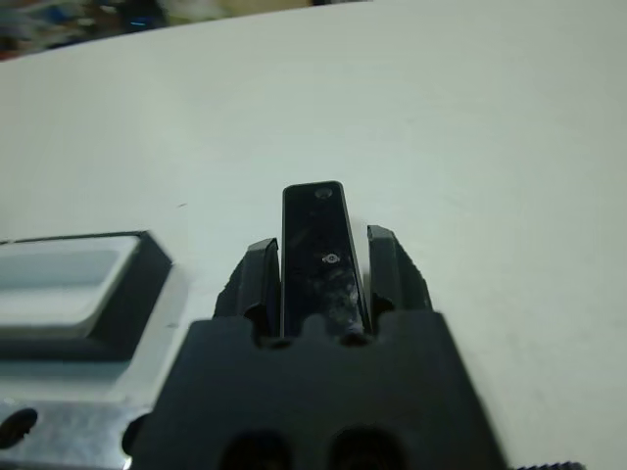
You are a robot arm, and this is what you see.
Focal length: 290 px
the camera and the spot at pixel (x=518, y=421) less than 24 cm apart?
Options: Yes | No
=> Yes
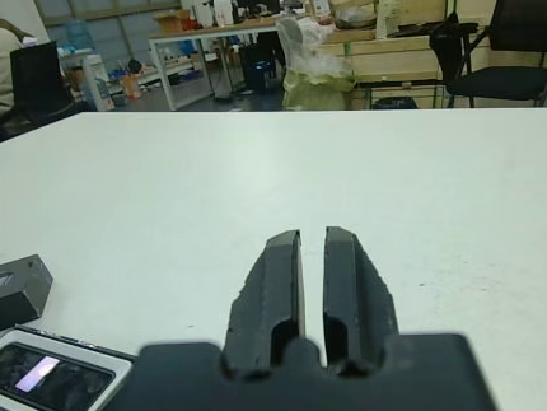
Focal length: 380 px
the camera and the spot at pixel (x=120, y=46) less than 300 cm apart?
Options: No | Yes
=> No
